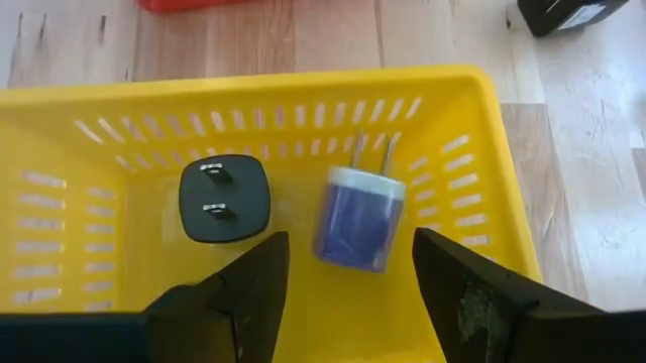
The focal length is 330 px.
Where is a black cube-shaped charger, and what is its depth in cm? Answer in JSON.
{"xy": [225, 200], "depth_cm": 10.7}
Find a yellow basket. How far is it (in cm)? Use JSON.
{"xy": [102, 141], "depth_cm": 11.1}
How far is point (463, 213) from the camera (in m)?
0.115
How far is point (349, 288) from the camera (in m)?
0.141
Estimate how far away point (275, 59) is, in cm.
16.4
